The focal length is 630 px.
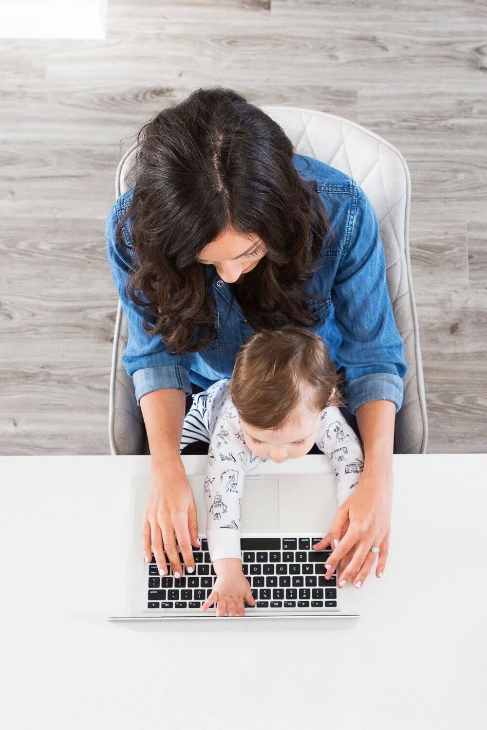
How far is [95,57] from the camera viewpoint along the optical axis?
1980 mm

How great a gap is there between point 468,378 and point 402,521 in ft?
2.88

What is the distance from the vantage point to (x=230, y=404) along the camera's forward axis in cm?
107

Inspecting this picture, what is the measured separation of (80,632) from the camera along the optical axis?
87 centimetres

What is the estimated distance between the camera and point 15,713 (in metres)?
0.84

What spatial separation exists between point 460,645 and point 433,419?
87cm

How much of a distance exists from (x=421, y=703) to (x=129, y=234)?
76 cm

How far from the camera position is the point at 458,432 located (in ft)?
5.42

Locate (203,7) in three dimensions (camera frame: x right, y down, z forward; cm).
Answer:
(-13, -113, 201)

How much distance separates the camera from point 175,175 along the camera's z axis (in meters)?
0.72

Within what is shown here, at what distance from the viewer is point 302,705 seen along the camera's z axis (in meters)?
0.82

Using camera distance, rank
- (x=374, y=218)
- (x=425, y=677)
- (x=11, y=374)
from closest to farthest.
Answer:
(x=425, y=677) < (x=374, y=218) < (x=11, y=374)

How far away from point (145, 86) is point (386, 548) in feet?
5.31

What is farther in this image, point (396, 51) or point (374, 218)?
point (396, 51)

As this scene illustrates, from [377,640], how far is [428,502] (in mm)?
208

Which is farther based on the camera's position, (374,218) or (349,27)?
(349,27)

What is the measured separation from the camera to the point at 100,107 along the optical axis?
1.95 meters

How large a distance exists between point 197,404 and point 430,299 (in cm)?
85

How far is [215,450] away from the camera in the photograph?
3.23ft

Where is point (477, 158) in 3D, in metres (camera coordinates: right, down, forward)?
(0.69, -0.61, 1.86)

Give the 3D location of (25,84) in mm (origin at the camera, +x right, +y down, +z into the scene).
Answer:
(-680, -873, 1973)

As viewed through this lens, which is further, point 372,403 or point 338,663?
point 372,403

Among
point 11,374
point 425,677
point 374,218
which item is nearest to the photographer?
point 425,677
